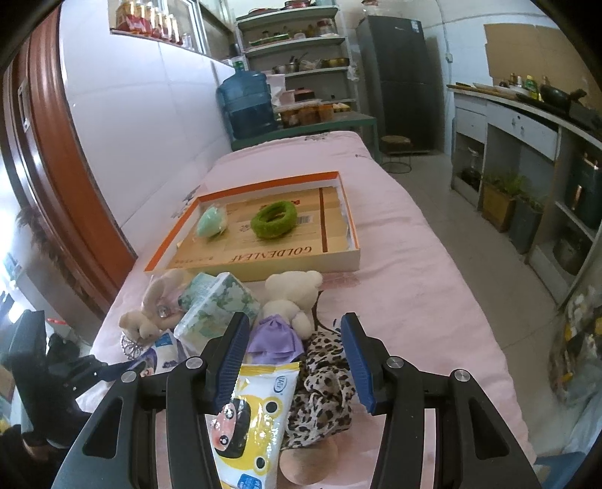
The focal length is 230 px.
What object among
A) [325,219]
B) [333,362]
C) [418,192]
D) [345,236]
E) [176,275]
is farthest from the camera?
[418,192]

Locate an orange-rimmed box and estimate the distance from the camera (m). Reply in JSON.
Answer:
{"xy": [339, 260], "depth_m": 0.248}

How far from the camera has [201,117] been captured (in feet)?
2.565

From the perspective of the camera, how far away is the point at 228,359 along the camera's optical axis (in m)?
0.082

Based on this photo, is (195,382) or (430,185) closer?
(195,382)

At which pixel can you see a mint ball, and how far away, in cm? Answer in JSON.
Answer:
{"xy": [212, 222], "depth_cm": 34.8}

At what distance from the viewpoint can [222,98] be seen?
3.297 ft

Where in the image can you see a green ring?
[274,220]

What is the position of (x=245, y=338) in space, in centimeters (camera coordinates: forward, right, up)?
(10.9, -2.6, -4.1)

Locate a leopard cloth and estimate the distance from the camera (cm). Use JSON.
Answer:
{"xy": [324, 391], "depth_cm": 12.4}

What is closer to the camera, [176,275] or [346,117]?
[176,275]

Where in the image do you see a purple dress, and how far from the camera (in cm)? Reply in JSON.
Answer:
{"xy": [274, 342], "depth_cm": 17.5}

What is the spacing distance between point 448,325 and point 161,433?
29.1 cm

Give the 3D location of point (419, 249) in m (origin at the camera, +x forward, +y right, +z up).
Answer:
(0.266, 0.155, 0.010)

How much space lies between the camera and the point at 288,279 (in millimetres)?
218

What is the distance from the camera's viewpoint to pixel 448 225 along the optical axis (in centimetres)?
110.0

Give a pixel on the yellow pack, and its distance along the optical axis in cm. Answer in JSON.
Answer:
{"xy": [252, 421], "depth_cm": 13.4}

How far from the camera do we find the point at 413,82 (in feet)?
5.002

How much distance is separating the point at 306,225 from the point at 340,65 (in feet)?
7.197

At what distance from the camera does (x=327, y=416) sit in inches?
4.24

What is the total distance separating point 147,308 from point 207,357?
0.191m

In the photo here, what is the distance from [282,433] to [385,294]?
0.166 meters

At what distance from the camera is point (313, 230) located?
1.062 feet
